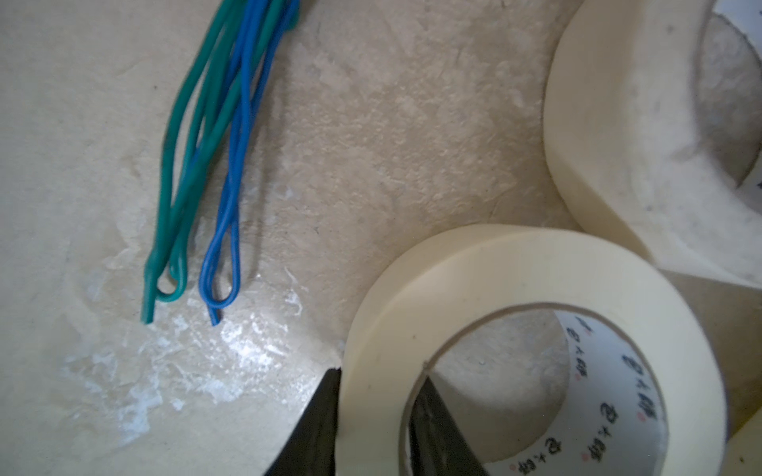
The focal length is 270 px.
Quick one: is the larger-looking roll at pixel (639, 422) leftward of the tool tip? Answer yes or no.
No
